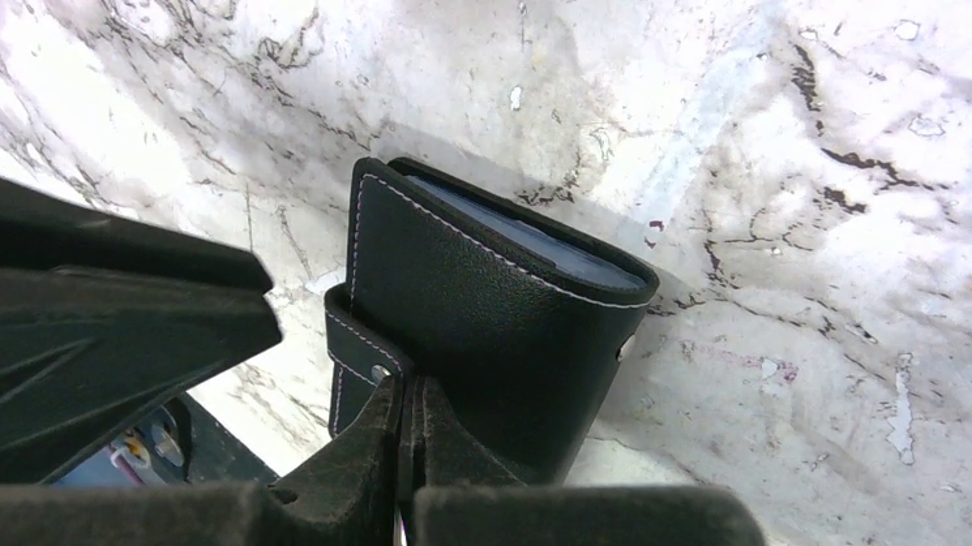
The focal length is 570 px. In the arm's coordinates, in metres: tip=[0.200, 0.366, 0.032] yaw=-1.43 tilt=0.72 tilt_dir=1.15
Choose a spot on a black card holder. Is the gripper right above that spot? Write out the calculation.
Black card holder: at (458, 306)
Going straight down, the gripper lands at: (458, 349)
Error right in the picture ≈ 0.013 m
Error up in the picture ≈ 0.027 m
Picture right, in the arm's axes = (cos(yaw), sin(yaw)) = (cos(-1.43), sin(-1.43)) = (0.140, -0.990)
Picture up, in the arm's axes = (-sin(yaw), cos(yaw)) = (0.990, 0.140)
Move = error right * picture right + error up * picture up = 0.013 * (0.140, -0.990) + 0.027 * (0.990, 0.140) = (0.029, -0.009) m
Target = tip + move = (0.200, 0.366) + (0.029, -0.009) = (0.229, 0.357) m
Distance to move = sqrt(0.029^2 + (-0.009)^2) = 0.030 m
Lined up (within 0.02 m)? 0.030 >= 0.02, so no
